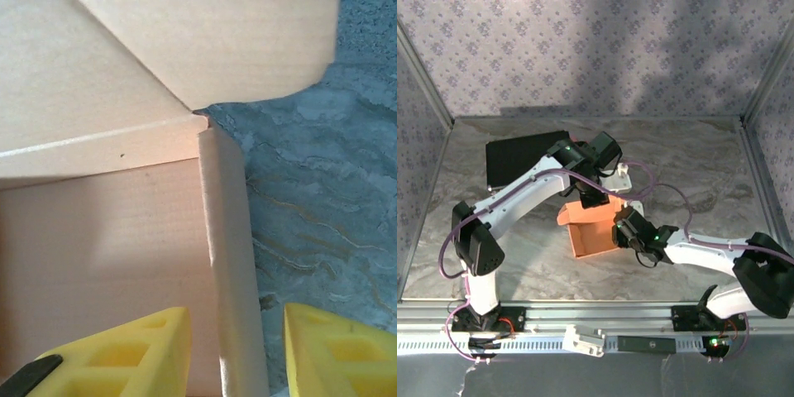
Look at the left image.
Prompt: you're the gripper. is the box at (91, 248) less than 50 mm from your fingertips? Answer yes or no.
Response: No.

